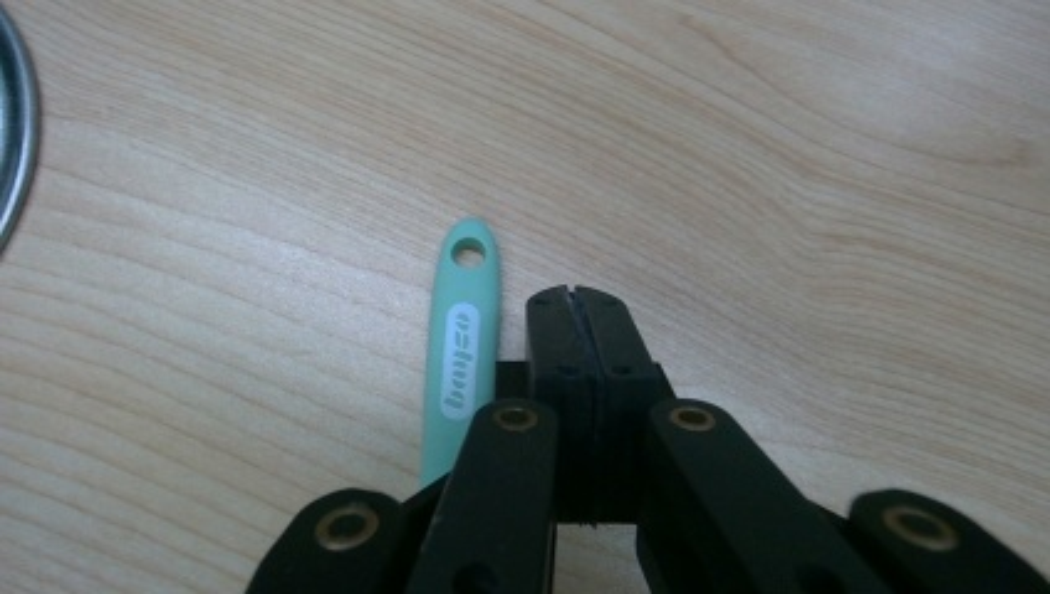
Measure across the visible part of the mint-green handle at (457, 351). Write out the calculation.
Real size ≈ 1.5 cm
Endpoints: (426, 349), (495, 355)
Size in pixels = √((495 - 426)² + (355 - 349)²) = 69 px
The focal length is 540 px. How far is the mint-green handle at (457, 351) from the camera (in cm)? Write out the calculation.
Depth = focal length × real size / size in pixels = 540 × 1.5 / 69 = 11.7 cm
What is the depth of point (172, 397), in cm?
11.6
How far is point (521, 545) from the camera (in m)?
0.050
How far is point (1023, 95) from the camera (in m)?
0.148
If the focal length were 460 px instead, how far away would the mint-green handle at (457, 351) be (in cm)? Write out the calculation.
Depth = focal length × real size / size in pixels = 460 × 1.5 / 69 = 10.0 cm
